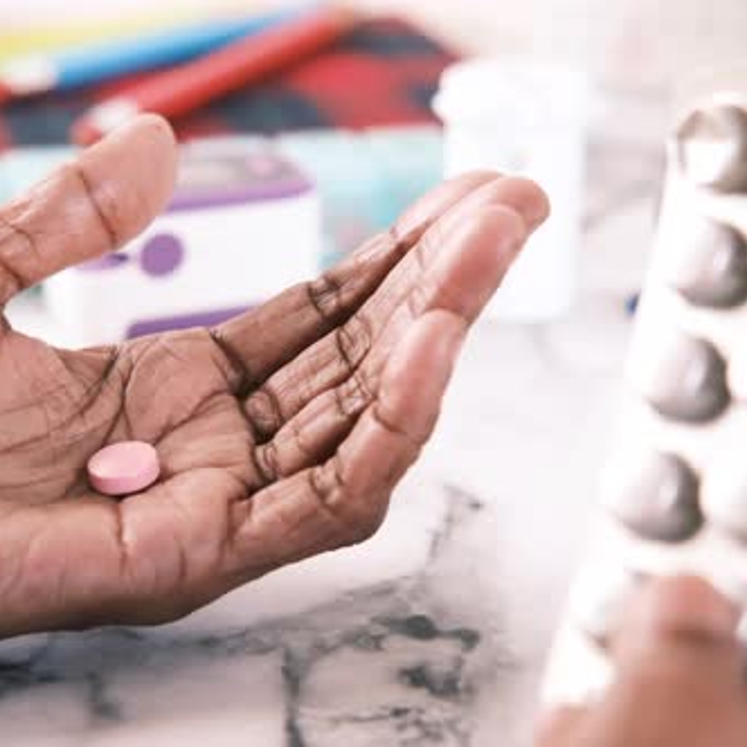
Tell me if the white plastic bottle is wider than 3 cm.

Yes

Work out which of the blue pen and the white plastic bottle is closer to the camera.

The white plastic bottle

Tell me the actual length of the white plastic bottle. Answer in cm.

8.0 cm

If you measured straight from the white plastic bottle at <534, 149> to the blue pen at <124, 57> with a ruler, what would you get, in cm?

23.9 cm

